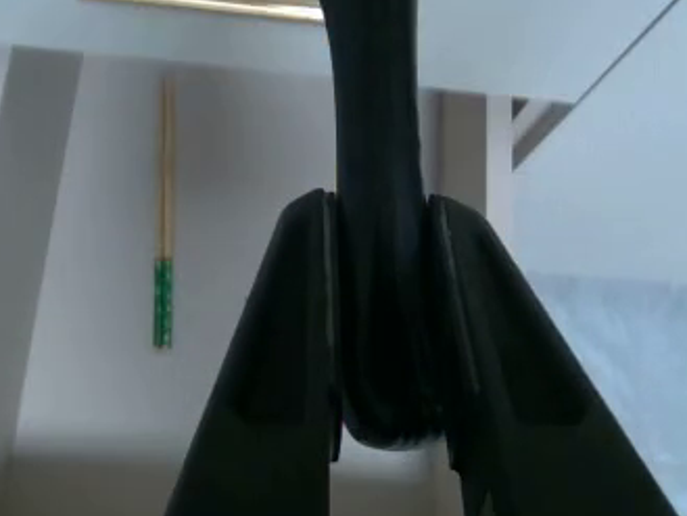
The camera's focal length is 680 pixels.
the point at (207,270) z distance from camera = 565 mm.
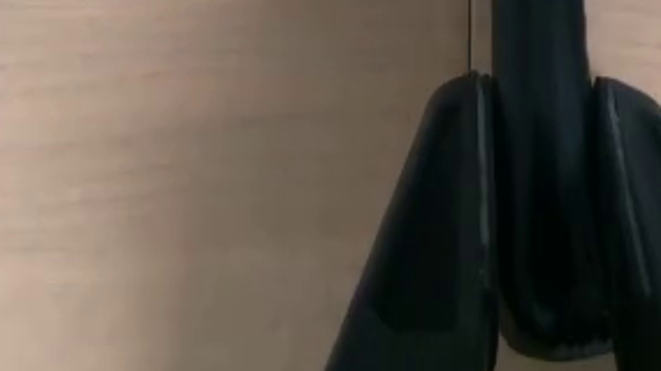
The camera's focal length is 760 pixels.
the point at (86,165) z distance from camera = 178 mm.
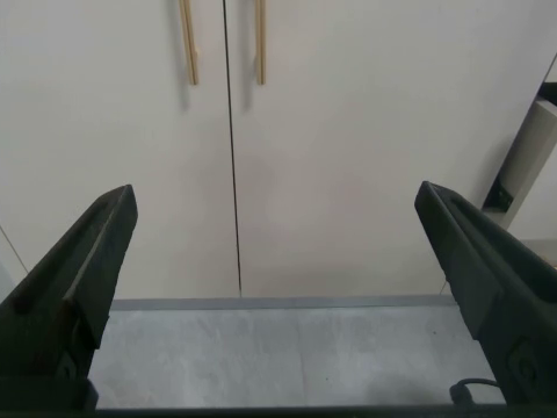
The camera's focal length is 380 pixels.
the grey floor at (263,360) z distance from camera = 776 mm.
